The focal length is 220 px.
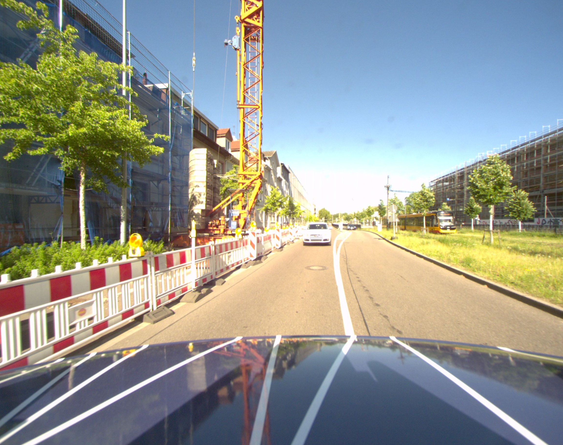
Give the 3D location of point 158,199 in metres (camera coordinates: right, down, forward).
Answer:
(-7.66, -1.44, 13.73)

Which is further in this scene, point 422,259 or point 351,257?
point 351,257

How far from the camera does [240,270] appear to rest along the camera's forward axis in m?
7.70

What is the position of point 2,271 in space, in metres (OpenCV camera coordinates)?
(-6.10, 1.07, 4.78)

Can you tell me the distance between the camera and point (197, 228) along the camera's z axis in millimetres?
10693

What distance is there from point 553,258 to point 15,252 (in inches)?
729

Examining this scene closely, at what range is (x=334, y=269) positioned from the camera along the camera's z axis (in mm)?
8185

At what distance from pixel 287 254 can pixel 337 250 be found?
3557 mm

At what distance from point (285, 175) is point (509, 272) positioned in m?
45.8

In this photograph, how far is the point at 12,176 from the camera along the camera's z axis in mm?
6586

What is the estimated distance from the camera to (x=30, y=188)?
7722 mm

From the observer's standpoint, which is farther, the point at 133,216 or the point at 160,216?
the point at 160,216

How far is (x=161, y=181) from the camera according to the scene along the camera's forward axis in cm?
1211

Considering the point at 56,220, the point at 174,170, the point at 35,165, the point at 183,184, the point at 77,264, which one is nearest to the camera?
the point at 77,264

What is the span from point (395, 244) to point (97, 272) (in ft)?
52.9

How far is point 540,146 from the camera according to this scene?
4785cm

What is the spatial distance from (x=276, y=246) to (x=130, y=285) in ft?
31.1

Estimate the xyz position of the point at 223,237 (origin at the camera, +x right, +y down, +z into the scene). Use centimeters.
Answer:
(-298, 77, 1143)

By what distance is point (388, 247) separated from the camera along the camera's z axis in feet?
48.3

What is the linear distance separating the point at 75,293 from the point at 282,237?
1205cm

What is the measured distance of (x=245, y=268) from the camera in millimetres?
7955

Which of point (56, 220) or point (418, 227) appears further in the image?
point (418, 227)

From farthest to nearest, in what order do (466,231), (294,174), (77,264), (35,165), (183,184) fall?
(294,174)
(466,231)
(183,184)
(35,165)
(77,264)
